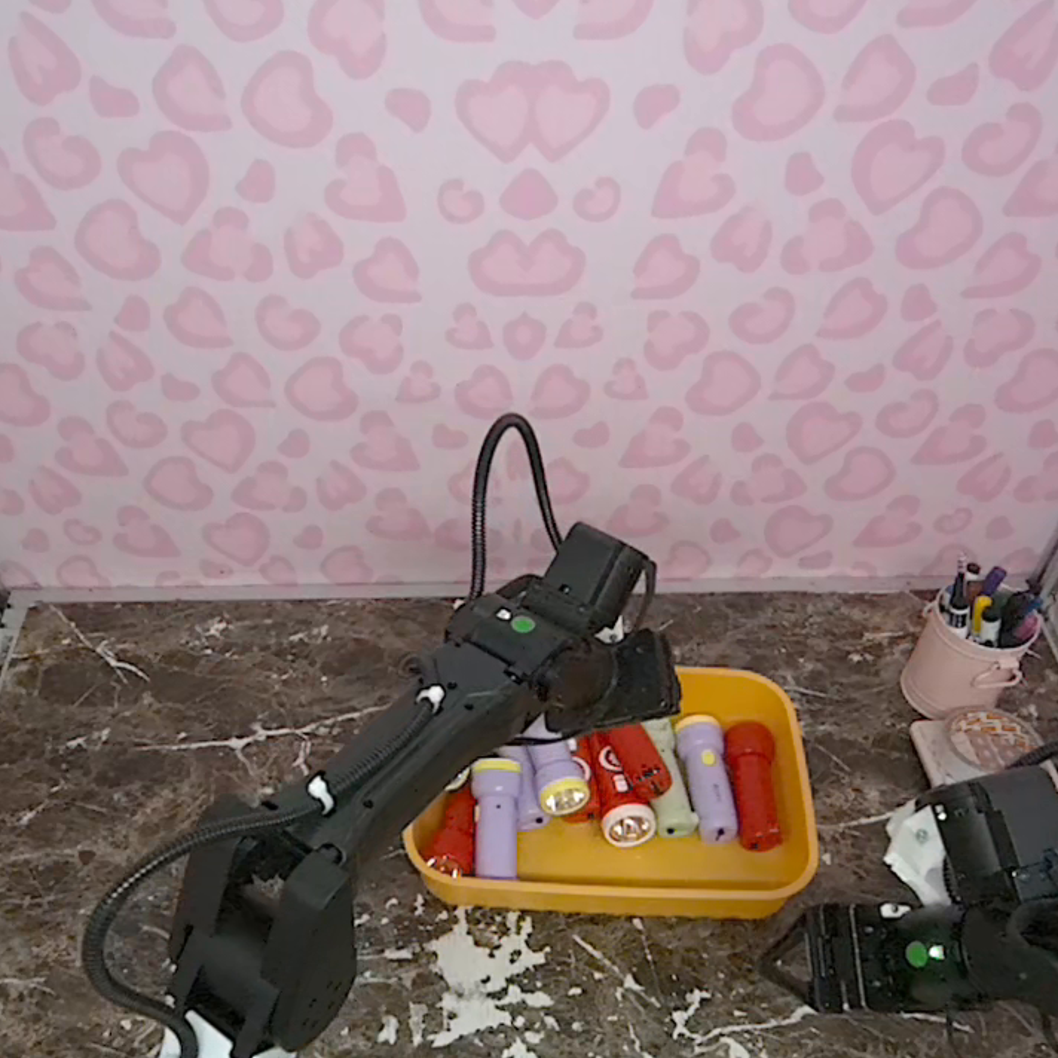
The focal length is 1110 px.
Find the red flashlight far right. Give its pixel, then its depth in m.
(752, 748), 1.047 m
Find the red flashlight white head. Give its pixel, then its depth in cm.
(630, 819), 100.4 cm
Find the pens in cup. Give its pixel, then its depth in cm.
(981, 605), 102.3 cm
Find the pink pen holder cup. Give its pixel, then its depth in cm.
(948, 675), 105.4 cm
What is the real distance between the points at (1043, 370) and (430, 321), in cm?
59.0
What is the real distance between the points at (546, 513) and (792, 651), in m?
0.429
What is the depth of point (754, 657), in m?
1.170
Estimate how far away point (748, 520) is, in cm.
120.6
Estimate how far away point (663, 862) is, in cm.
99.0
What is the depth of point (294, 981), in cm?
58.2
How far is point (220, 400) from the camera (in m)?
1.087
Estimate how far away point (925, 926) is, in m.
0.663
